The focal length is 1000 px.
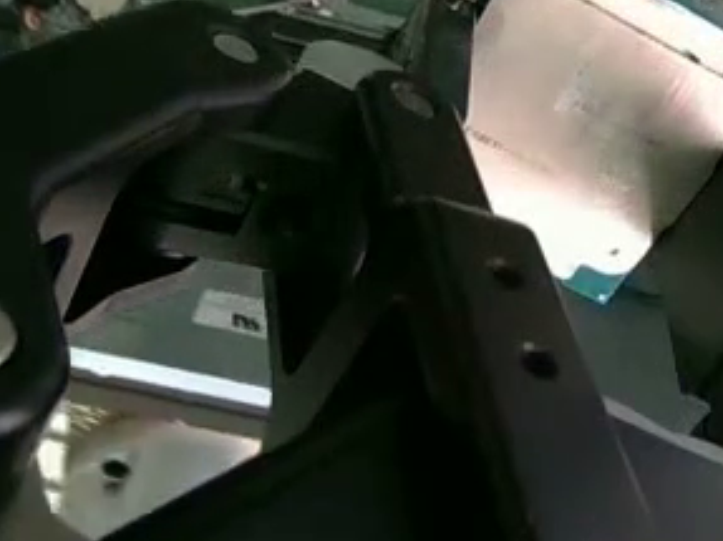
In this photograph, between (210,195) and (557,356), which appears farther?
(210,195)

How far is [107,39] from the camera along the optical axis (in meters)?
0.10

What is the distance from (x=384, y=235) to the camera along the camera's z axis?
98 mm

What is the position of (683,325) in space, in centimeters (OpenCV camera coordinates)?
(4.8, 0.8, 14.6)

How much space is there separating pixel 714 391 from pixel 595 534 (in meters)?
0.07

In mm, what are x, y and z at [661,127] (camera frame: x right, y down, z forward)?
(46, -22, 147)

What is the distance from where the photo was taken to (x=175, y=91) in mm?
99

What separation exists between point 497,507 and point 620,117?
9.2 centimetres

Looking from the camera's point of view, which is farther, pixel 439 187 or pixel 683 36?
pixel 683 36

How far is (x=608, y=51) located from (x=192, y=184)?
0.07 metres

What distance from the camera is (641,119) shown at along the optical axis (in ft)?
0.48

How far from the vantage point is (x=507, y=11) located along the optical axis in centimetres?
14.0

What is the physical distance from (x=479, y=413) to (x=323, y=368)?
3.1 cm

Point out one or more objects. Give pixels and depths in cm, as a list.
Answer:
- cpu [610, 106]: 14.6 cm

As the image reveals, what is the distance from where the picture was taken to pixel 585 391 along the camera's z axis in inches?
3.15

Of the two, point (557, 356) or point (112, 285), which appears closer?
point (557, 356)

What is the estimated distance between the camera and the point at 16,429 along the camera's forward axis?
67 mm

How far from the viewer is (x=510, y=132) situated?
0.15 meters
